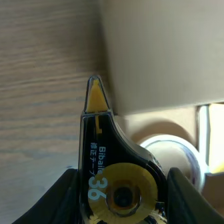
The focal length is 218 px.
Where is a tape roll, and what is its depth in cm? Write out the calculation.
Pixel: (172, 151)
Edge pixels: (145, 139), (205, 173)
Apparent span = sqrt((205 - 145)^2 + (173 - 139)^2) = 69 px
Real span: about 7.9 cm
Distance = focal length * real span / apparent span = 218 * 7.9 / 69 = 25.0 cm
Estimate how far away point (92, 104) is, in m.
0.09
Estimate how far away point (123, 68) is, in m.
0.18
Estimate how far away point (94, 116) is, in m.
0.09
